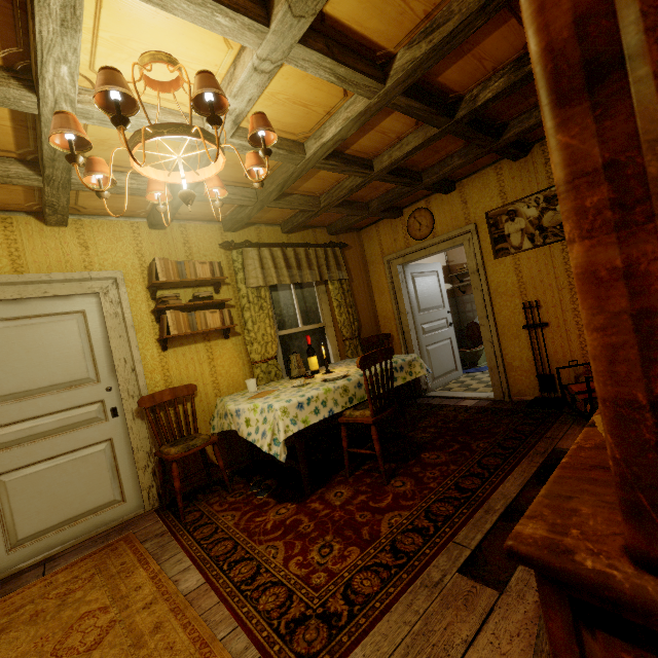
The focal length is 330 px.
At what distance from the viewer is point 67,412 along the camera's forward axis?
2951 mm

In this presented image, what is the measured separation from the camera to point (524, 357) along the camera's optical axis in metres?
4.00

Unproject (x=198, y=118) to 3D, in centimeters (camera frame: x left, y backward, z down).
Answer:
(85, -215, -138)

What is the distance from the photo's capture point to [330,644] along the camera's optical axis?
1.48 metres

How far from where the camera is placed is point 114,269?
3.26 m

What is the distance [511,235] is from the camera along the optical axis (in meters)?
3.89

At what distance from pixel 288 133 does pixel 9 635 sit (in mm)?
3693

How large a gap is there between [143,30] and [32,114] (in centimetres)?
91

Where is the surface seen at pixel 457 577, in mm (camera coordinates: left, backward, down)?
(-664, -1706, 1288)

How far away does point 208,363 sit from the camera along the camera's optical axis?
373 cm

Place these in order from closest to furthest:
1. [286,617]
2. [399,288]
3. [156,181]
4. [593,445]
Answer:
[593,445]
[286,617]
[156,181]
[399,288]

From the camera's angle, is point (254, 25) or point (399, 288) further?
point (399, 288)

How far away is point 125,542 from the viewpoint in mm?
2678

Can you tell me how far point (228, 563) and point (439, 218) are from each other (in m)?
4.45

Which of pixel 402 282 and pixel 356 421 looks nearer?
pixel 356 421

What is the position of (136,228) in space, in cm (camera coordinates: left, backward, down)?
(201, -343, -104)

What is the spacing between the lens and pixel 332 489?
9.35 ft

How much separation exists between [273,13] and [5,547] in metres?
4.06

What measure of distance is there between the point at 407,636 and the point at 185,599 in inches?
50.8

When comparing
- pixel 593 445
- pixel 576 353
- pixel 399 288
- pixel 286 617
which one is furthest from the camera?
pixel 399 288

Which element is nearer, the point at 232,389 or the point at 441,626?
the point at 441,626

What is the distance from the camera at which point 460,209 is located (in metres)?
4.30

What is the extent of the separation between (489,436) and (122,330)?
3779 mm
